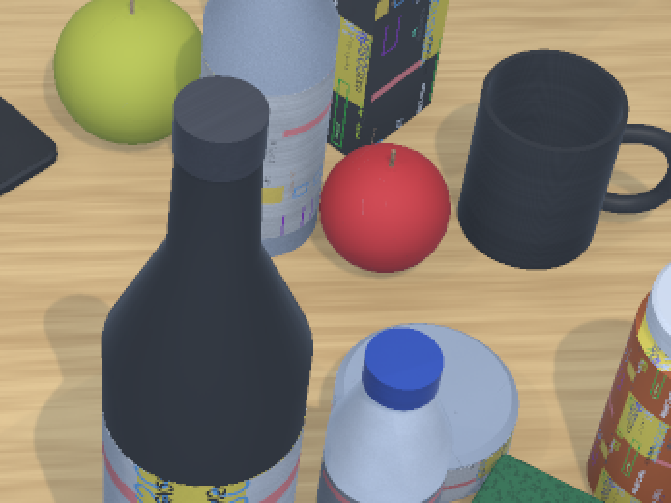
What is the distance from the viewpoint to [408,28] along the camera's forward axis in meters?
0.950

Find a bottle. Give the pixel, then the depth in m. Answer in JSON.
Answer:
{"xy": [281, 55], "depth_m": 0.839}

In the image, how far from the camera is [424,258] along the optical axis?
0.920 m

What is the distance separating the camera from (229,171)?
575 millimetres

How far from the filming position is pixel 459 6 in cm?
108.2
